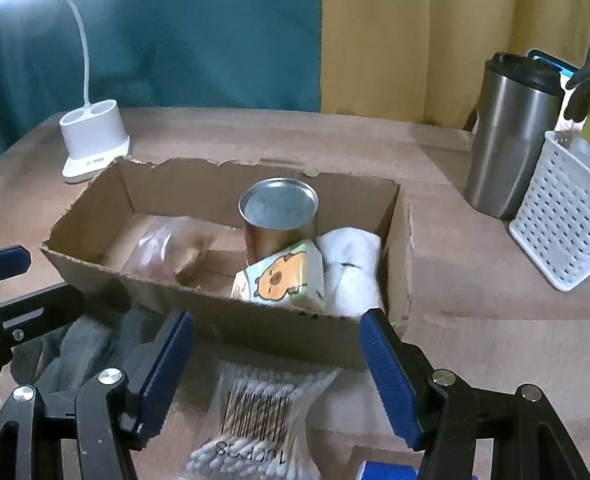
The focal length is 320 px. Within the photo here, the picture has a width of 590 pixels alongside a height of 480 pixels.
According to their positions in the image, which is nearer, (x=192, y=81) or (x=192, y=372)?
(x=192, y=372)

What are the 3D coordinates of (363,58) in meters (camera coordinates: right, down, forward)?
(0.101, -0.257, 0.397)

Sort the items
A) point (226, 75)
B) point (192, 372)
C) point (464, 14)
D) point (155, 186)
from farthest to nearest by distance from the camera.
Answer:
1. point (226, 75)
2. point (464, 14)
3. point (155, 186)
4. point (192, 372)

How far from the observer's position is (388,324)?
10.5 centimetres

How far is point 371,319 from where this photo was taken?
10.9cm

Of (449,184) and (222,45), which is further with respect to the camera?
(222,45)

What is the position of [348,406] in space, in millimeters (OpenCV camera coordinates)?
(35, 106, 183)

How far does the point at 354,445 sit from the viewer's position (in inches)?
6.46

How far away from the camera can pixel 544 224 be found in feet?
0.768

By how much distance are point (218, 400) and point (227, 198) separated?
16.5 cm

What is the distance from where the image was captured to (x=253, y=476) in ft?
0.427

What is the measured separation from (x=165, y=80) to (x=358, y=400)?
0.549 m

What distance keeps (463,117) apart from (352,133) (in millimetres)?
207

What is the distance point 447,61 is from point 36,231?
1.962 feet

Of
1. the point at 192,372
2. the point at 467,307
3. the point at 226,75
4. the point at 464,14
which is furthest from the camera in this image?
the point at 226,75

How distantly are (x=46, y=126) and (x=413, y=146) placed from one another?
0.722 m

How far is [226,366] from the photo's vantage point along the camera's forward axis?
0.578 ft

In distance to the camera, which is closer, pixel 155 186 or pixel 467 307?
pixel 467 307

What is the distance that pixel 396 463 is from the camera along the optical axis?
15.3 cm

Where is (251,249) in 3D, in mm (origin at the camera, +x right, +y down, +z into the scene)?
(-31, 7, 228)

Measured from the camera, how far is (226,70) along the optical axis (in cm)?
45.2

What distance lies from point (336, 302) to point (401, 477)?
4.57 inches

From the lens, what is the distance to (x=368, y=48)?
38.3 cm
